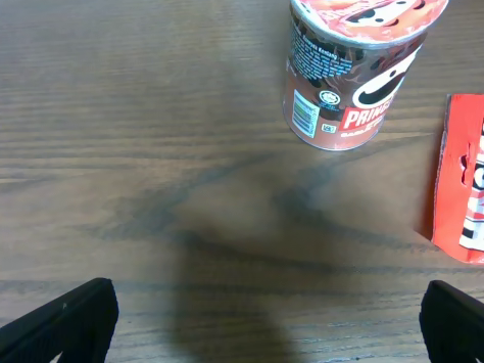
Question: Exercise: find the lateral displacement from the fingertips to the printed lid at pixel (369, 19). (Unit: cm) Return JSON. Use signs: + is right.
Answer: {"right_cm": 4.1}

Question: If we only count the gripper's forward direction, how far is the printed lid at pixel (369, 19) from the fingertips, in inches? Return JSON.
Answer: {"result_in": 2.8}

